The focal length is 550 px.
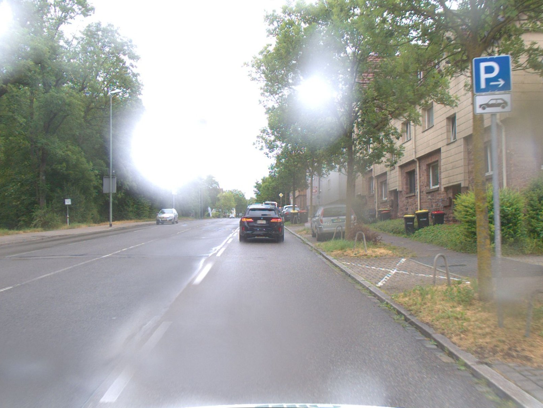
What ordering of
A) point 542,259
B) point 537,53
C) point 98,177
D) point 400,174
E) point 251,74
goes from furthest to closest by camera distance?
point 98,177 → point 400,174 → point 251,74 → point 542,259 → point 537,53

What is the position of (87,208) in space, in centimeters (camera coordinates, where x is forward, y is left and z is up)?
(4769, 1608, -35)

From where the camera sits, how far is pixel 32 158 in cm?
4574

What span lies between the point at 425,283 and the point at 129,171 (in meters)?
46.5

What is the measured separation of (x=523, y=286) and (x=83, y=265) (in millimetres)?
9728

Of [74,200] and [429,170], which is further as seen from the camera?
[74,200]

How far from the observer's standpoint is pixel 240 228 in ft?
72.8

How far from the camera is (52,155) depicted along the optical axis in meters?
43.0

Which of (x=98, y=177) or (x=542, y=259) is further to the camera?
(x=98, y=177)

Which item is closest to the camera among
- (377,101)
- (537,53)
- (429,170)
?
(537,53)

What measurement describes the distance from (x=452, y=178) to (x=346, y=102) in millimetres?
7532

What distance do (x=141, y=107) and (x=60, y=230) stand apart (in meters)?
18.5

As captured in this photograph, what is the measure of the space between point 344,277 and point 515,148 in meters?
9.87

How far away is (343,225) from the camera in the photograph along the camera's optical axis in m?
22.9

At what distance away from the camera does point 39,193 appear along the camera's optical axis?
147 feet

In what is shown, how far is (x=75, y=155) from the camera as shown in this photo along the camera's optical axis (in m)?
42.2

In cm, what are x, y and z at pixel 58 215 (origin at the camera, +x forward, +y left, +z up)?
(4310, 1677, -86)

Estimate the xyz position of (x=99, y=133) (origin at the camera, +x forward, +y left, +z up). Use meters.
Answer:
(51.50, 16.16, 6.32)

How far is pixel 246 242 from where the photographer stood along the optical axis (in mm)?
22116

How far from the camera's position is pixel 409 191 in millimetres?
30577

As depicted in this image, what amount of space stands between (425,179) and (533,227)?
11356mm

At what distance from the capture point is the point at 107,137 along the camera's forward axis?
2038 inches

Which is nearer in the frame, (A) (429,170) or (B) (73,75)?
(A) (429,170)
